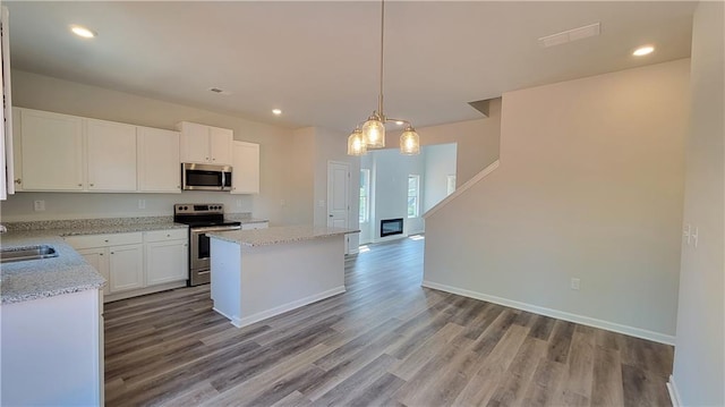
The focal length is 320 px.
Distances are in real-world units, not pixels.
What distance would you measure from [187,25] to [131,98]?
2.47 meters

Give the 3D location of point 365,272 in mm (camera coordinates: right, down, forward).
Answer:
(47, 1137, 5242)

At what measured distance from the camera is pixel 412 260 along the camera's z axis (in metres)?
6.30

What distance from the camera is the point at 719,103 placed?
162 cm

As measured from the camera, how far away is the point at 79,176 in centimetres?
356

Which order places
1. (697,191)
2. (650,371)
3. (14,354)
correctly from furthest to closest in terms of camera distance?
1. (650,371)
2. (697,191)
3. (14,354)

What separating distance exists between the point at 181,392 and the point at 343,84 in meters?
3.14

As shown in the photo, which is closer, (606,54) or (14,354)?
(14,354)

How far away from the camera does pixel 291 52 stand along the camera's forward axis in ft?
9.09

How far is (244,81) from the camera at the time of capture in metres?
3.51

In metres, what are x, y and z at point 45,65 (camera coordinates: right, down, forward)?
(-3.14, -1.37, 3.16)

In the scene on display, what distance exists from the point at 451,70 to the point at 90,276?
3.25 m

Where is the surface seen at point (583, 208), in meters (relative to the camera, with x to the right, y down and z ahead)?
(2.31, 0.05, 3.32)

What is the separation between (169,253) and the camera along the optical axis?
13.4 ft

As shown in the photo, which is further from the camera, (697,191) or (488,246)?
(488,246)

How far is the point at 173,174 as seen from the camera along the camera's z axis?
14.2ft

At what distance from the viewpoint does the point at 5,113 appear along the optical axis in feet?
5.12

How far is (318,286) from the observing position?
3.92 meters

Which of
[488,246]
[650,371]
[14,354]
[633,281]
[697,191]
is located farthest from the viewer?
[488,246]

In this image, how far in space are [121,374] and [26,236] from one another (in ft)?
6.32

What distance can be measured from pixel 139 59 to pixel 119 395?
109 inches

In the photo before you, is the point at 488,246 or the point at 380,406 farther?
the point at 488,246

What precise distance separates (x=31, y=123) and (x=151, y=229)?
1.53m
